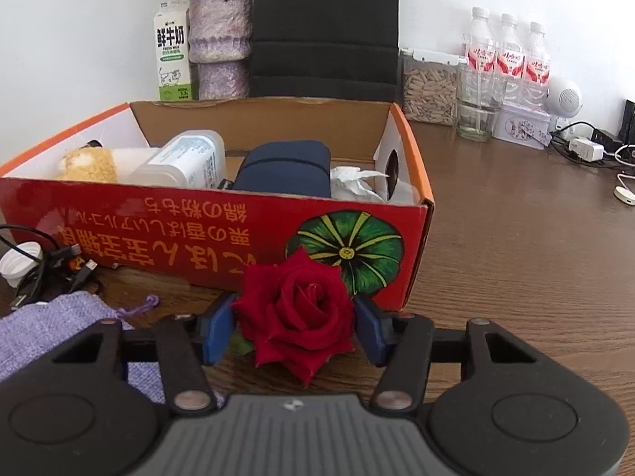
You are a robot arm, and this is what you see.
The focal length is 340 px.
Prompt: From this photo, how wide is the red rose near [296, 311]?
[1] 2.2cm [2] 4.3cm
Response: 2

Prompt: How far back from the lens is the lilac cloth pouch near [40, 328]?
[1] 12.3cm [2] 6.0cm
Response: 1

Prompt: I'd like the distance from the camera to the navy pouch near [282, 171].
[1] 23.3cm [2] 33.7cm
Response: 1

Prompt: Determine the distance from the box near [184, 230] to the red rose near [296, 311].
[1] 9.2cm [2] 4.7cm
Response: 1

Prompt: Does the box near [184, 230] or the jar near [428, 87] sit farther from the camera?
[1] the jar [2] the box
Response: 1

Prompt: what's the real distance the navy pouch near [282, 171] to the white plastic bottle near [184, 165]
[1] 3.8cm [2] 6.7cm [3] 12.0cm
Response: 2

